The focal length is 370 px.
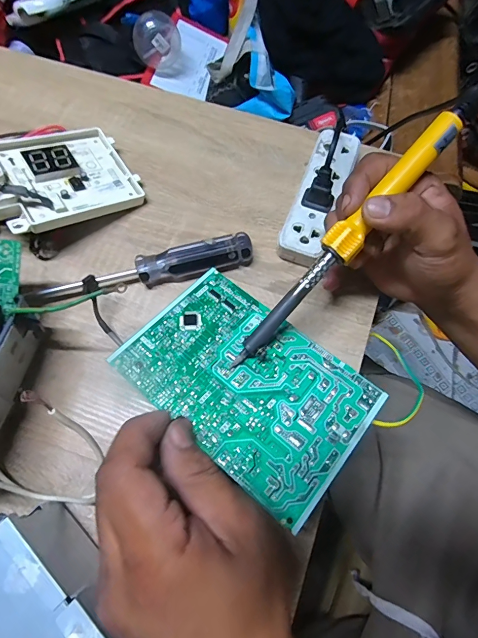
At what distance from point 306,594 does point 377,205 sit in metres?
0.614

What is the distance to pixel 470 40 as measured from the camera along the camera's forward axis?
31.03 inches

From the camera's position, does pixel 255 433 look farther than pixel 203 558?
Yes

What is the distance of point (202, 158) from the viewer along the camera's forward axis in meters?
0.390

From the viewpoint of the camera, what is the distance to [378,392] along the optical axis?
0.882 ft

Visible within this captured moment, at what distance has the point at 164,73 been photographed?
788 millimetres

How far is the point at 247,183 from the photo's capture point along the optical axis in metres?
0.379

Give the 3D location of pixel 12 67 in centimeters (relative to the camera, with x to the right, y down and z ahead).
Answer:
(-26.4, -29.3, 44.0)

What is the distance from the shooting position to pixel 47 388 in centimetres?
31.1

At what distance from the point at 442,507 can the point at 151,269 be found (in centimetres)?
37.5

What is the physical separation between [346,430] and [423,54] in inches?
33.34

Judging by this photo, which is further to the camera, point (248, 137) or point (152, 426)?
point (248, 137)

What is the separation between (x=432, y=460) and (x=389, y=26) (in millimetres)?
761

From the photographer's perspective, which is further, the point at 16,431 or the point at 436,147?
the point at 16,431

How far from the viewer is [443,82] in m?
0.719

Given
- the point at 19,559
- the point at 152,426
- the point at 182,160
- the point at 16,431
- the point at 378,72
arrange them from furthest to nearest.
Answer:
the point at 378,72, the point at 182,160, the point at 16,431, the point at 19,559, the point at 152,426

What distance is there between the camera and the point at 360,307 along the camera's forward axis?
1.091ft

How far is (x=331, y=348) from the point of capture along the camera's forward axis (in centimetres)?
32.0

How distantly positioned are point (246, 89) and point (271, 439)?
2.332ft

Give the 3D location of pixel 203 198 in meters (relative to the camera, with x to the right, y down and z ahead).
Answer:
(-0.036, -0.120, 0.372)

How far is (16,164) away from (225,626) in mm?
375

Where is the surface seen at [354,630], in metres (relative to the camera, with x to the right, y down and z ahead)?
(0.135, 0.364, 0.429)

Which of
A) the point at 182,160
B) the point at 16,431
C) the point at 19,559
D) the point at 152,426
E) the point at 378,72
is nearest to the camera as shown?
the point at 152,426
